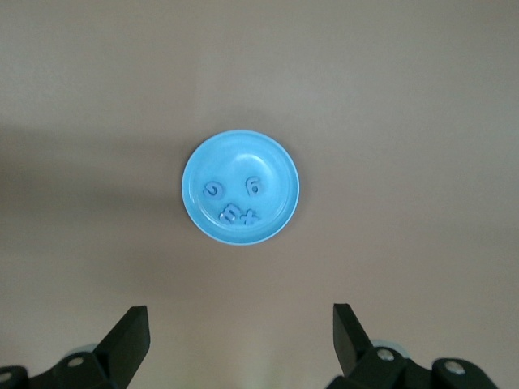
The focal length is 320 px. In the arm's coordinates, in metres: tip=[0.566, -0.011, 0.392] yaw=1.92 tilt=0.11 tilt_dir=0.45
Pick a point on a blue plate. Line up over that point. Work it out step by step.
Blue plate: pixel (240, 180)
Spot straight below the gripper: (250, 180)
Gap right in the picture ≈ -0.017 m
Gap up in the picture ≈ 0.001 m
Picture right, in the arm's axes = (cos(yaw), sin(yaw)) = (cos(1.92), sin(1.92)) = (-0.342, 0.940)
Picture up, in the arm's axes = (-sin(yaw), cos(yaw)) = (-0.940, -0.342)
Move = gap right * picture right + gap up * picture up = -0.017 * (-0.342, 0.940) + 0.001 * (-0.940, -0.342) = (0.005, -0.016) m
New position = tip + move = (0.566, -0.011) + (0.005, -0.016) = (0.571, -0.027) m
Length of the move = sqrt(0.005^2 + (-0.016)^2) = 0.017 m
Lined up already (within 0.02 m)? 0.017 < 0.02, so yes
